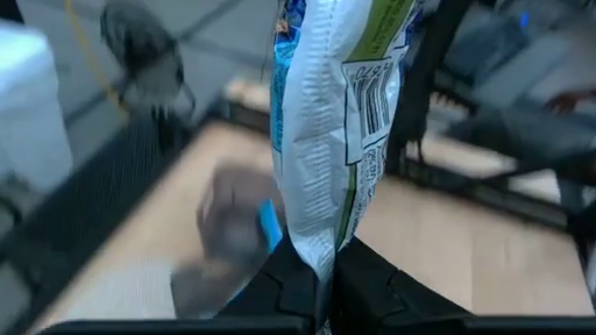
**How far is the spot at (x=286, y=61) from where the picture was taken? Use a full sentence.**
The camera sees the spot at (x=286, y=61) at a depth of 76 mm.

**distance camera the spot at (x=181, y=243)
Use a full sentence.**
The camera depth at the spot at (x=181, y=243) is 562 mm.

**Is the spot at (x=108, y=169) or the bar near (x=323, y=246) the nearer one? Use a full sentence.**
For the spot at (x=108, y=169) versus the bar near (x=323, y=246), closer to the camera is the bar near (x=323, y=246).

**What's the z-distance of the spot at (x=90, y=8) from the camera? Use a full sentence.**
From where the picture was taken, the spot at (x=90, y=8) is about 3037 mm away.

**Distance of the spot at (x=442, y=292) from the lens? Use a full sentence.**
The camera is separated from the spot at (x=442, y=292) by 578 mm.

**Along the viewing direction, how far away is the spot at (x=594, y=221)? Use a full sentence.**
The spot at (x=594, y=221) lies at roughly 676 mm from the camera.

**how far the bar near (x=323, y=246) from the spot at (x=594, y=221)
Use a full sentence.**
A straight line from the bar near (x=323, y=246) to the spot at (x=594, y=221) would be 783 mm long.

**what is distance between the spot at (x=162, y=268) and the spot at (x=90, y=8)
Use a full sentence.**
The real-world distance between the spot at (x=162, y=268) and the spot at (x=90, y=8) is approximately 3297 mm.

